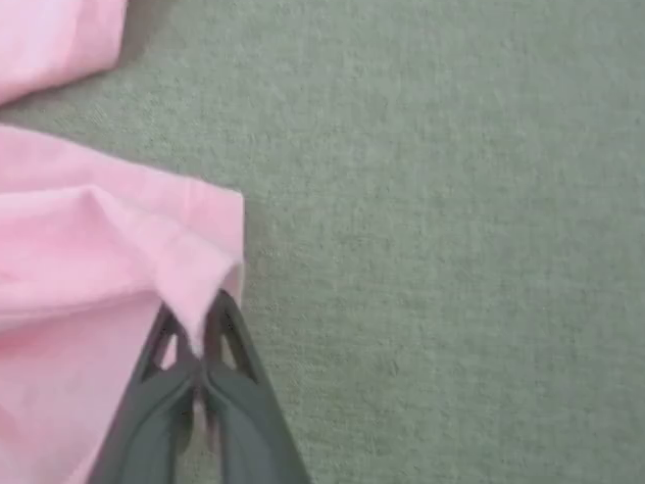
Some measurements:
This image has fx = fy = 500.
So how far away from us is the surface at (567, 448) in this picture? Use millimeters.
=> 166 mm or so.
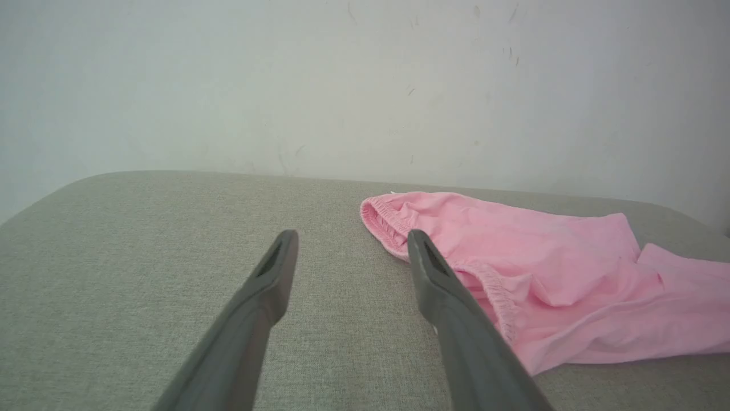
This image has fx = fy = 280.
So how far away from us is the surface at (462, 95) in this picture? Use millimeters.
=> 524 mm or so.
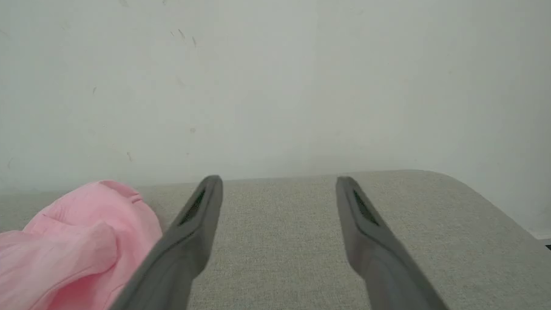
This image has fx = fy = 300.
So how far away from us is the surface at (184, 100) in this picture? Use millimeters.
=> 520 mm or so.
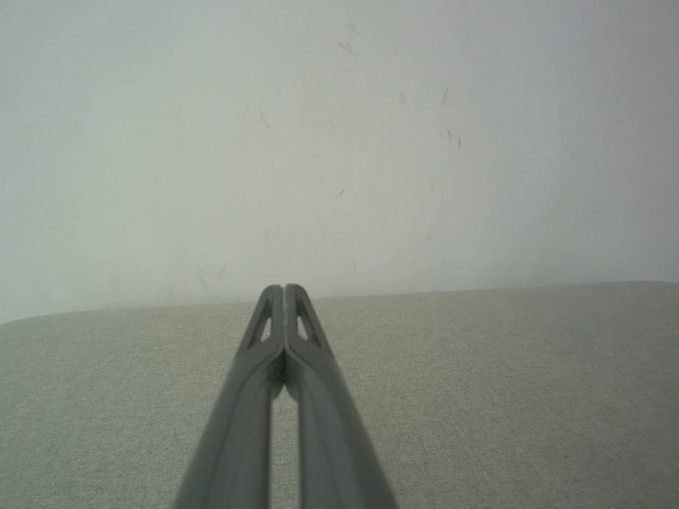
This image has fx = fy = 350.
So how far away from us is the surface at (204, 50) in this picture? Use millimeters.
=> 445 mm or so.
